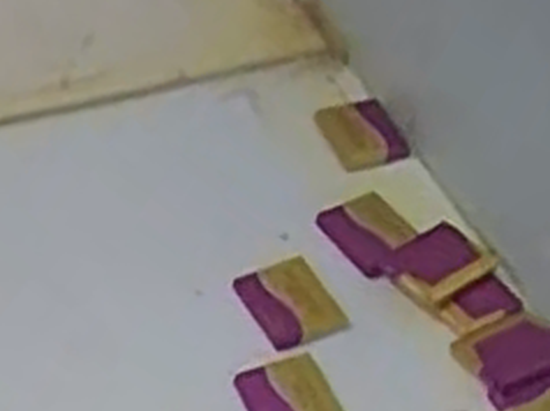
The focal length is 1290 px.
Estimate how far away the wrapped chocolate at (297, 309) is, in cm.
51.7
